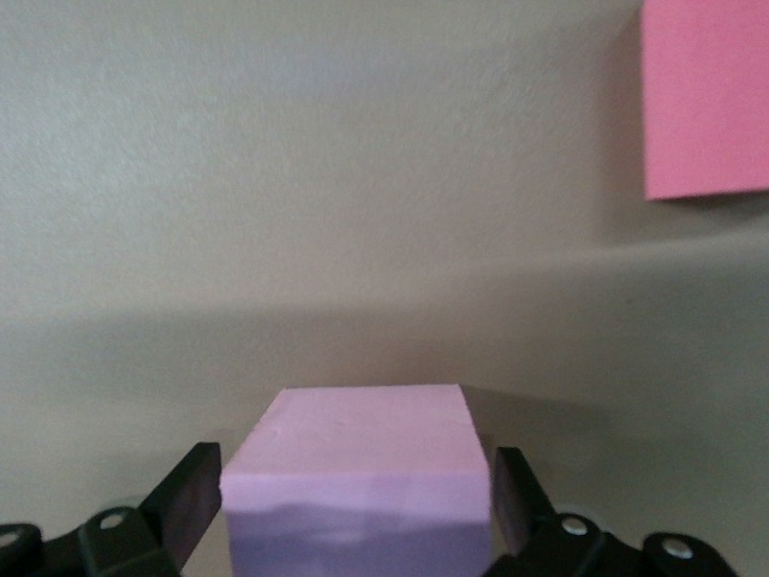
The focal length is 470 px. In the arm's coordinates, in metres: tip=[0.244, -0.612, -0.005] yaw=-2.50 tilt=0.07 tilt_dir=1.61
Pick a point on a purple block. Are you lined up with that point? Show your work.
Purple block: at (356, 481)
Where the gripper would land: (359, 468)
Offset right in the image ≈ 0.005 m
Offset up in the image ≈ 0.027 m (measured parallel to the ground, though from here the point appears below the landing spot)
Image right, in the arm's axes = (cos(yaw), sin(yaw)) = (cos(-2.50), sin(-2.50)) = (-0.801, -0.598)
Image up, in the arm's axes = (-sin(yaw), cos(yaw)) = (0.598, -0.801)
Move = offset right × image right + offset up × image up = 0.005 × (-0.801, -0.598) + 0.027 × (0.598, -0.801) = (0.012, -0.025) m
Goal = tip + move = (0.244, -0.612) + (0.012, -0.025) = (0.256, -0.637) m
Length of the move = √(0.012² + (-0.025)²) = 0.028 m
Lined up (within 0.02 m)? 0.028 ≥ 0.02, so no
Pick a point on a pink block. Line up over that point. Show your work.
Pink block: at (705, 95)
Where the gripper would land: (359, 468)
Offset right in the image ≈ 0.089 m
Offset up in the image ≈ 0.114 m
Image right, in the arm's axes = (cos(yaw), sin(yaw)) = (cos(-2.50), sin(-2.50)) = (-0.801, -0.598)
Image up, in the arm's axes = (-sin(yaw), cos(yaw)) = (0.598, -0.801)
Move = offset right × image right + offset up × image up = 0.089 × (-0.801, -0.598) + 0.114 × (0.598, -0.801) = (-0.003, -0.145) m
Goal = tip + move = (0.244, -0.612) + (-0.003, -0.145) = (0.241, -0.757) m
Length of the move = √((-0.003)² + (-0.145)²) = 0.145 m
Lined up to begin with (within 0.02 m)? 0.145 ≥ 0.02, so no
